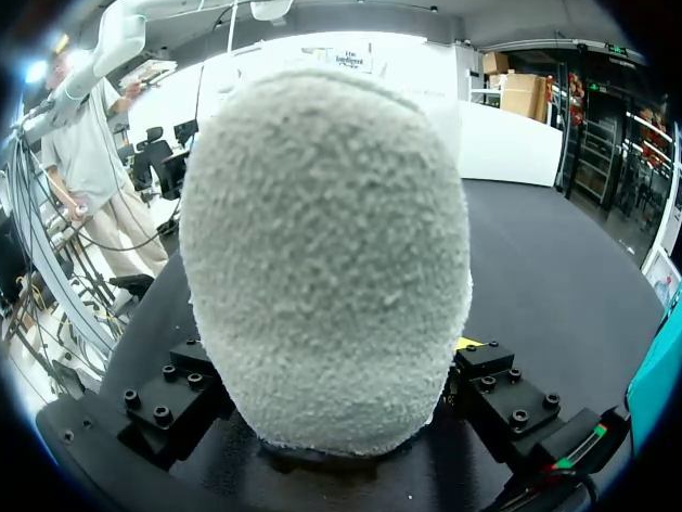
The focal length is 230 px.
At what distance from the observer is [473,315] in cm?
13.4

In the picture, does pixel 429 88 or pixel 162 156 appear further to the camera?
pixel 429 88

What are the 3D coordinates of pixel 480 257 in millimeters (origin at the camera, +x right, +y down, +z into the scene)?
(127, 2, 182)

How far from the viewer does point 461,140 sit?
1.026 ft

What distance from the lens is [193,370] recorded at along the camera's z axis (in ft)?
0.20

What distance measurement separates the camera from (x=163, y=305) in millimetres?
154

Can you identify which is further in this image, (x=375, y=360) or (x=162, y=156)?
(x=162, y=156)

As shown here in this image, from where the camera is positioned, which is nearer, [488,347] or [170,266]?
[488,347]

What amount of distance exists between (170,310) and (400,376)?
0.19 metres

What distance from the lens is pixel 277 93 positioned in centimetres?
3.6

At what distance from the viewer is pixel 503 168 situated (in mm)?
338

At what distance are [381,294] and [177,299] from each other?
0.19 metres

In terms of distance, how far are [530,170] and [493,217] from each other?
10.29 inches

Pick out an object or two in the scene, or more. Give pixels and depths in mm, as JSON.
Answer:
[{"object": "shoe", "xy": [326, 245], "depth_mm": 42}]

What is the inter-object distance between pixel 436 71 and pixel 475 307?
4.91 metres

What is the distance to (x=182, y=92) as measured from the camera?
8.465 ft

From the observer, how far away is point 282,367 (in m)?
0.05

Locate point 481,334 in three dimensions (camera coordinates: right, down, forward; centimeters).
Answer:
(9.0, 5.1, 12.1)
